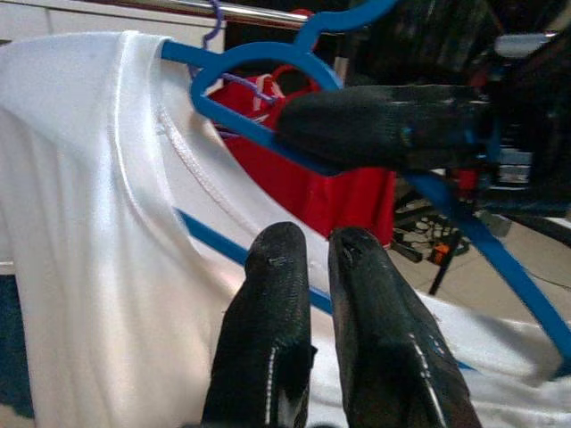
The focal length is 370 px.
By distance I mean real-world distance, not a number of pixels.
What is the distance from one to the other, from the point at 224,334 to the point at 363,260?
0.105ft

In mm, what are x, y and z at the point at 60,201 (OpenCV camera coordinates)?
(-156, -9, 245)

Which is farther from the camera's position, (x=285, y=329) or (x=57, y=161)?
(x=57, y=161)

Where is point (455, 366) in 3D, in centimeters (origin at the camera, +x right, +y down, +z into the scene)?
(2.9, 2.6, 6.1)

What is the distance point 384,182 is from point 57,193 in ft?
1.64

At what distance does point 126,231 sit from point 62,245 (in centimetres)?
5.8

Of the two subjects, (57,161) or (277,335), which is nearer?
(277,335)

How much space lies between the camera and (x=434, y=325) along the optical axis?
0.208 ft

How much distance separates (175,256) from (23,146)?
13.3 centimetres

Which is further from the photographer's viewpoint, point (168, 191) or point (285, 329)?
point (168, 191)

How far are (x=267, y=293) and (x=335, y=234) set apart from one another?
0.03 m

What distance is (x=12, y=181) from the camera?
254 mm

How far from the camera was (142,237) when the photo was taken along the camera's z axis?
0.22 metres

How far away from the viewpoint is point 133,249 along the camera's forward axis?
224mm

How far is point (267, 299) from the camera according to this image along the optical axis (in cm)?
6.5

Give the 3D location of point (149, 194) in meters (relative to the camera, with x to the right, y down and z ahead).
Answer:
(-0.084, -0.013, 0.220)

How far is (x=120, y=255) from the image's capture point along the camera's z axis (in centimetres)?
22.7

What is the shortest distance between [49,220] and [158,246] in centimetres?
9.2

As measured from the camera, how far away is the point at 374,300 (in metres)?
0.07

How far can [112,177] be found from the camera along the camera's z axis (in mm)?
225

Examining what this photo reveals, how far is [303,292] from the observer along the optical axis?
0.07 m
